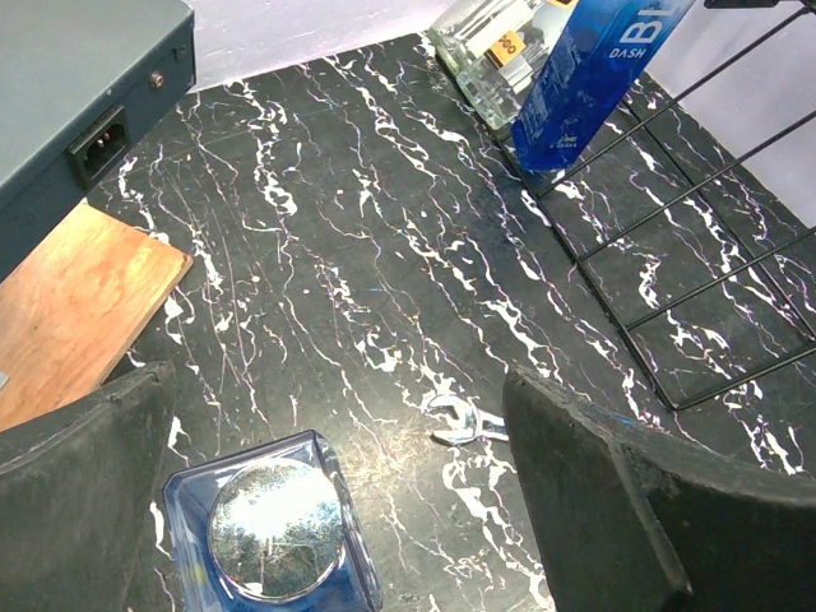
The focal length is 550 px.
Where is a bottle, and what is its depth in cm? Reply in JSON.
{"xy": [616, 31], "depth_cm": 42.9}
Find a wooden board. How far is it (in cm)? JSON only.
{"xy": [52, 328], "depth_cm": 46.3}
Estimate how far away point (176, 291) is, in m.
0.51
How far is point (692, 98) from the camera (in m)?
0.72
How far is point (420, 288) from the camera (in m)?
0.54
